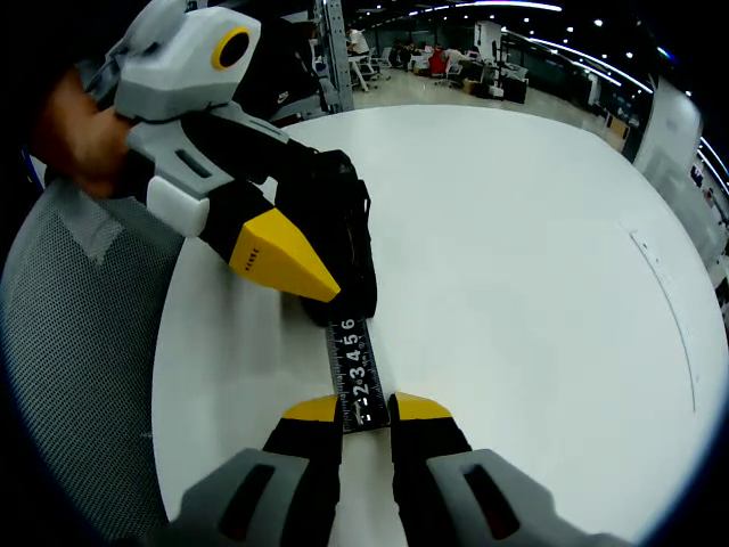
**Width across the blade, please.**
2.2 cm

**Work out how far the black case is from the camera's viewpoint.**
11.3 cm

**Say how far the black case at pixel (333,210) is from the blade at pixel (355,367).**
8.1 cm

